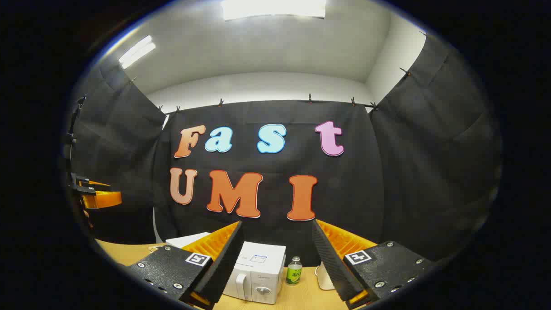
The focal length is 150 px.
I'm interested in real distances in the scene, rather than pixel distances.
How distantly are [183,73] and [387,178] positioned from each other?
309.2 cm

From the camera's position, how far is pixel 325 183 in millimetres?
778

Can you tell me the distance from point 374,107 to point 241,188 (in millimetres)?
1282

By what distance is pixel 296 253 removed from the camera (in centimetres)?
63.9

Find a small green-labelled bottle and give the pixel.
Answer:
(294, 271)

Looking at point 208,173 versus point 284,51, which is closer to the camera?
point 208,173

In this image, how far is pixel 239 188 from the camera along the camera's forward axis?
81.0cm

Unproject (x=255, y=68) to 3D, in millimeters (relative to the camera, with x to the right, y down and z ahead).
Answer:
(-332, -1596, 1929)

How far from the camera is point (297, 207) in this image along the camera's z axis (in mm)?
742

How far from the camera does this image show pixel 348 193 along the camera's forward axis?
2.421 feet

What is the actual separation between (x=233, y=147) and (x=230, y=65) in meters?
1.843

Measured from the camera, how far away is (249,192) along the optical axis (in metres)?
0.796

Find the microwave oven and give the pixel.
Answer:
(257, 274)

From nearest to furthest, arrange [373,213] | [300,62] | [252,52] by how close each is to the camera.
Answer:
[373,213] → [252,52] → [300,62]

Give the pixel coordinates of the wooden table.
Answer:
(298, 301)

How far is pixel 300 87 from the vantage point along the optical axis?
6.085ft

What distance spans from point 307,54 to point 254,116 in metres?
1.615

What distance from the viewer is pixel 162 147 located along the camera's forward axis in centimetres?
99.7

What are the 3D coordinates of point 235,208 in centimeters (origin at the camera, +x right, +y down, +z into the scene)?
(-23.9, 35.5, 77.6)

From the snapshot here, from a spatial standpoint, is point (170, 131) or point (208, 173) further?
point (170, 131)
